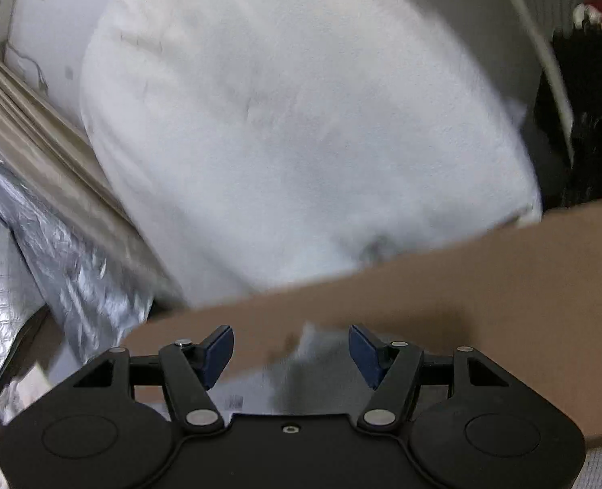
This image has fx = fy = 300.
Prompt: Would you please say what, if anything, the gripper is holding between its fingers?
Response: The gripper doesn't appear to be holding anything between its open fingers.

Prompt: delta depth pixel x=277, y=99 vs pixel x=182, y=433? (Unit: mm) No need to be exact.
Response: 296

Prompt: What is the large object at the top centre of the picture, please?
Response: A bulky piece of white fabric

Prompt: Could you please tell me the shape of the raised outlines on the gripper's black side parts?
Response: Round, like circles

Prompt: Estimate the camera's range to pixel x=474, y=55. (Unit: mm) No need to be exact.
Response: 344

